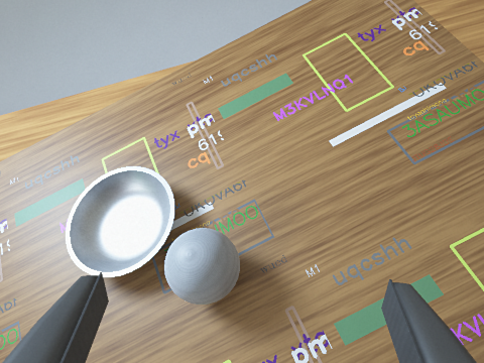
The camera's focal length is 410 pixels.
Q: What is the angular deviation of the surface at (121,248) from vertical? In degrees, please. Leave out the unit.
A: 90
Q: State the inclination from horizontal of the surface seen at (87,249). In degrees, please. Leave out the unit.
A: 47
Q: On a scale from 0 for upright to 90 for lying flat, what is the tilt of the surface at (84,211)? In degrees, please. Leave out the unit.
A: 35
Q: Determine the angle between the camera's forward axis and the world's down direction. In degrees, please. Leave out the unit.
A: 31
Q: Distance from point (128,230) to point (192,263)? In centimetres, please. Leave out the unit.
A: 8
